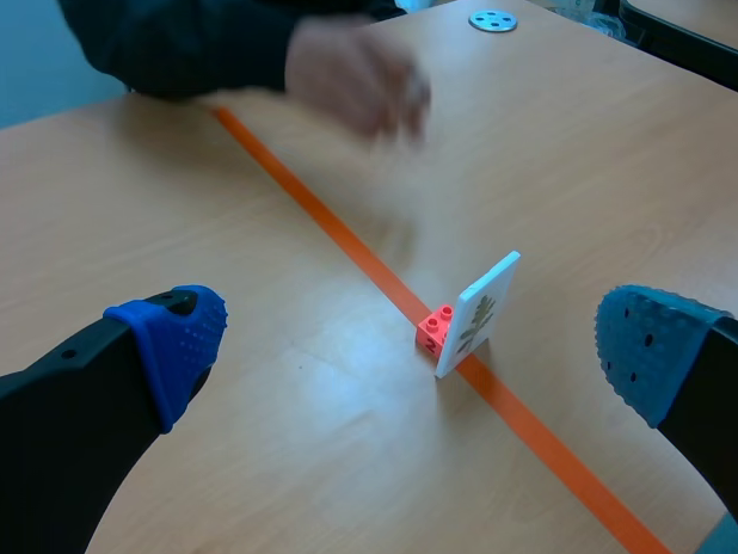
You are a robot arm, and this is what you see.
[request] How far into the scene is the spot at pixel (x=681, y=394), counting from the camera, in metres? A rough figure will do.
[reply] The camera is 0.09 metres from the spot at pixel (x=681, y=394).
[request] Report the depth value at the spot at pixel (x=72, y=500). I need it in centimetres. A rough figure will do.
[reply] Roughly 7 centimetres from the viewpoint.
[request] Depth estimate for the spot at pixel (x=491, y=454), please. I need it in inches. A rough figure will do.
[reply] 12 inches or so.
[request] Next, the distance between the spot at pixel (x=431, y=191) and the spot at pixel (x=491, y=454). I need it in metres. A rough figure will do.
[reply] About 0.24 metres.
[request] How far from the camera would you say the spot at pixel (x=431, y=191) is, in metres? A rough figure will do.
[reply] About 0.44 metres.
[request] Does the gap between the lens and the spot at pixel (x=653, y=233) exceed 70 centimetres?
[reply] No.
